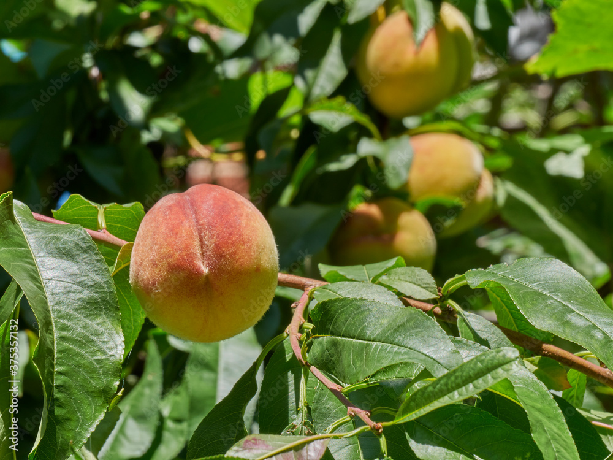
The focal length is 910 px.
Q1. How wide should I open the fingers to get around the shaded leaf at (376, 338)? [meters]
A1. Looks like 0.030 m.

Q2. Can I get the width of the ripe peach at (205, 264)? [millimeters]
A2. Approximately 69 mm.

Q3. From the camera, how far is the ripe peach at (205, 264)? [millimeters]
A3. About 417 mm.

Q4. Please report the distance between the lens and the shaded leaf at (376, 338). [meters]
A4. I'd estimate 0.378 m.

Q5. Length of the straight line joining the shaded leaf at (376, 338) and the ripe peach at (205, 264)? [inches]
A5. I get 3.5 in.

